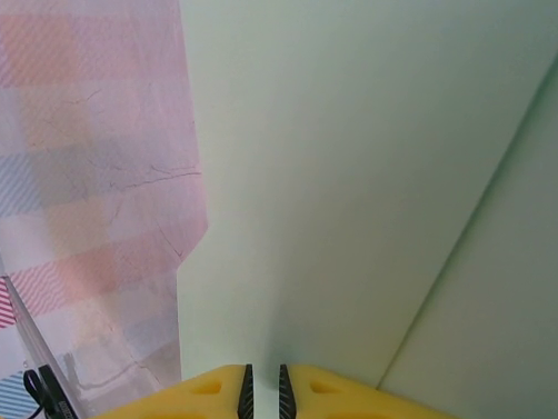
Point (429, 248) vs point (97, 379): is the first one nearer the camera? Yes
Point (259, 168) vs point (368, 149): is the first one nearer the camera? No
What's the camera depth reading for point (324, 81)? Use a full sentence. In this image, the depth of point (324, 81) is roughly 6.9 centimetres.
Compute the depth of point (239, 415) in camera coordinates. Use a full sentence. The distance from the camera to point (239, 415) is 7.2 centimetres.
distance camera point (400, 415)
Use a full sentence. Point (400, 415) lies at roughly 6.8 centimetres from the camera.
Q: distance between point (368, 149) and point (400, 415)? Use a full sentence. From point (368, 149) to point (400, 415) it is 4.1 centimetres.
